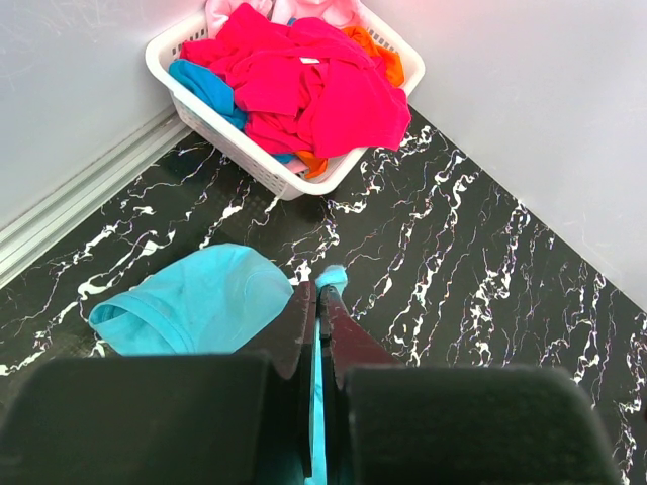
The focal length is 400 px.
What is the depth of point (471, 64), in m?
0.61
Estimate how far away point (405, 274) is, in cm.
58.4
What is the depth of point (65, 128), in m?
0.41
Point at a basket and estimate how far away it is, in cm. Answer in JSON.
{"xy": [203, 120], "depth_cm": 45.8}
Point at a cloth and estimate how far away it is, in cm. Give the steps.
Location: (391, 63)
Edge pixels: (355, 26), (404, 79)
Apparent size = sqrt((404 - 355)**2 + (79 - 26)**2) = 72 px
Physical size ~ 11.2 cm
Depth = focal length * physical size / apparent size = 400 * 11.2 / 72 = 62.2 cm
